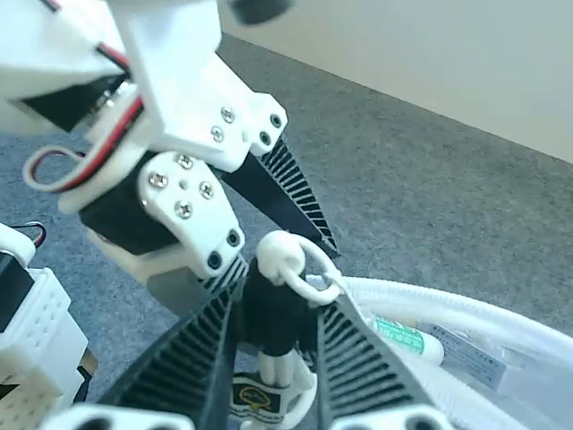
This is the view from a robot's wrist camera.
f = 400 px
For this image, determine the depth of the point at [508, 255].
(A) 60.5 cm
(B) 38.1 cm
B
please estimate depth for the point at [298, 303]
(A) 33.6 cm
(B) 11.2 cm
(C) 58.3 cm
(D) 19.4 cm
B
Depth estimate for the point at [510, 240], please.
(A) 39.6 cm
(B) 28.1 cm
A
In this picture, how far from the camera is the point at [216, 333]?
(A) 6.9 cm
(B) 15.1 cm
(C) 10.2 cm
C
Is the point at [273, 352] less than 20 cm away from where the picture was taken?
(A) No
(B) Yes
B
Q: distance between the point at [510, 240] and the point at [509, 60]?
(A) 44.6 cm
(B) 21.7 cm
B
